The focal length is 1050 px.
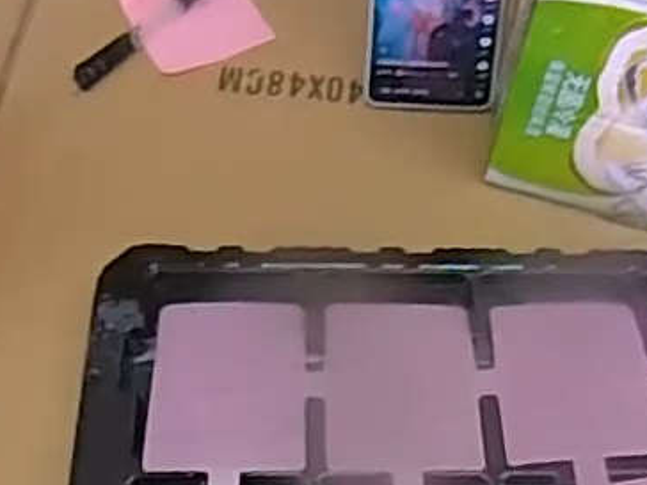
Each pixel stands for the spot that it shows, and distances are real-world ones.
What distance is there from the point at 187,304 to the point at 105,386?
5.5 centimetres

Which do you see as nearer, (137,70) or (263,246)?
(263,246)

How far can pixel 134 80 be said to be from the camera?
0.631 m

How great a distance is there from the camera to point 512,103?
21.31 inches

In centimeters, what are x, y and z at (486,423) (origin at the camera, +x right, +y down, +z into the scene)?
(7.6, 8.5, 49.2)

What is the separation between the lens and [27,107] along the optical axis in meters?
0.619

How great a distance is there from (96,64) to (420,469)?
31.1 cm

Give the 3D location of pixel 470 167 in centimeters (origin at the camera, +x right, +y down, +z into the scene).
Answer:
(8.4, -4.3, 59.8)

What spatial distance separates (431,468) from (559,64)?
20.0 centimetres

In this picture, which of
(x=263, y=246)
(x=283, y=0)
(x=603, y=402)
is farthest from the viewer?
(x=283, y=0)

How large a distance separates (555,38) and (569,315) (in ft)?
0.459

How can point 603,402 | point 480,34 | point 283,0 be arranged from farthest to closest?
point 283,0, point 480,34, point 603,402

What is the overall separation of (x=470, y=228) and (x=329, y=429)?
0.440ft

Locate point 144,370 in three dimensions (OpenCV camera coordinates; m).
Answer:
(-0.085, 0.061, 0.511)

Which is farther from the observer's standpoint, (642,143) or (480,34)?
(480,34)

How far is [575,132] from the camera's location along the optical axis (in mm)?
534

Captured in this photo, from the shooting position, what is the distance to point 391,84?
616mm

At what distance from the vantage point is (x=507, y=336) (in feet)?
1.714

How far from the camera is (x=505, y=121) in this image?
0.550 m

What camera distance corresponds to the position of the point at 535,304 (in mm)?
530

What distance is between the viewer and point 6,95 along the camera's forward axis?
0.625 metres

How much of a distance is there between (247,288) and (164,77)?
17.0cm

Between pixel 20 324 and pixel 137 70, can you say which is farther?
pixel 137 70
